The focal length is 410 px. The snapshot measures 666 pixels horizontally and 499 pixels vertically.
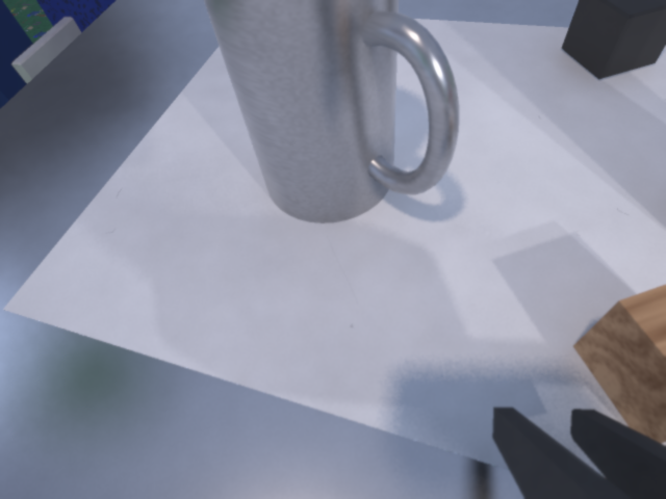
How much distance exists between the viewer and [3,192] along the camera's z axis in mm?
241

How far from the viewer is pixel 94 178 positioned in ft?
0.79

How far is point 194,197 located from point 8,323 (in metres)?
0.10

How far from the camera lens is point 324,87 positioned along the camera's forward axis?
142 mm

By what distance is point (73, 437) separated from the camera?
0.16 m

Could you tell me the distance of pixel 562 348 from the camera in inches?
6.18

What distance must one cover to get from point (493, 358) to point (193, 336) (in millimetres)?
122

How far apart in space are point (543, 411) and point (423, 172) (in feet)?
0.31

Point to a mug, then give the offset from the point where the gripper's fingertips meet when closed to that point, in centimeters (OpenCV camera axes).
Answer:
(333,99), offset (-6.5, -10.8, 1.6)

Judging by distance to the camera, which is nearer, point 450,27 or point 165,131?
point 165,131

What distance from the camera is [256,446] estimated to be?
5.86 inches

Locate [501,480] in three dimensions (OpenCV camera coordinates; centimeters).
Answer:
(5.5, 7.6, 13.5)

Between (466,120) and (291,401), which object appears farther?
(466,120)

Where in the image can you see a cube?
[616,34]

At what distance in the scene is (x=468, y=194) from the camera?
204 millimetres

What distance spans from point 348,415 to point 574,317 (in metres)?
0.10

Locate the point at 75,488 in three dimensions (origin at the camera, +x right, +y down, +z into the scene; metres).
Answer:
(-0.092, 0.085, 0.147)

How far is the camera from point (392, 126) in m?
0.18
